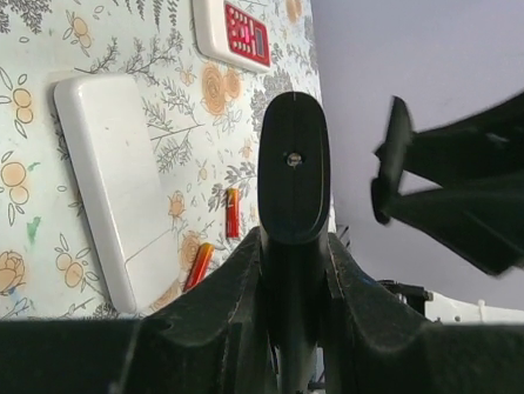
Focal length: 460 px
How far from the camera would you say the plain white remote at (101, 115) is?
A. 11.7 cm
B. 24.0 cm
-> B. 24.0 cm
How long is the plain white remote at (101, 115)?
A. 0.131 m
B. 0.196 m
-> A. 0.131 m
